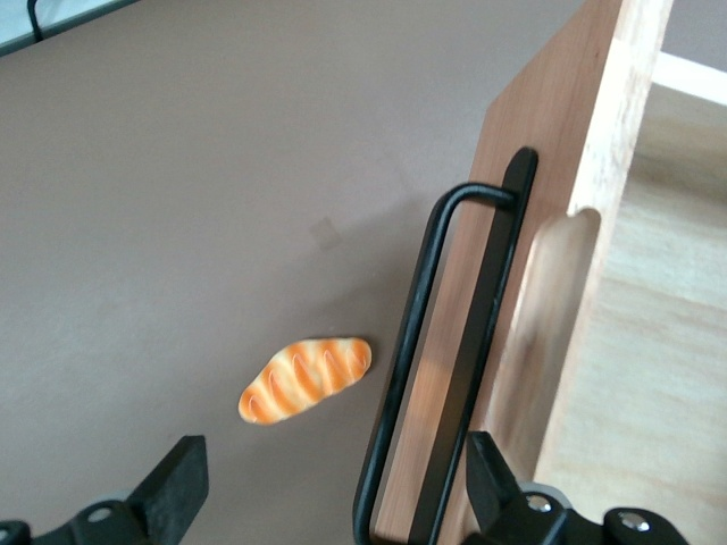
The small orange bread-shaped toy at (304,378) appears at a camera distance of 40.3 cm.
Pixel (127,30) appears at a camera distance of 41.7 cm.
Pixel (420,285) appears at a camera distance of 17.5 cm.
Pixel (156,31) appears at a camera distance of 41.9 cm.
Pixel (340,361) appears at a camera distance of 41.1 cm.
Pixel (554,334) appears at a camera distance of 15.1 cm.
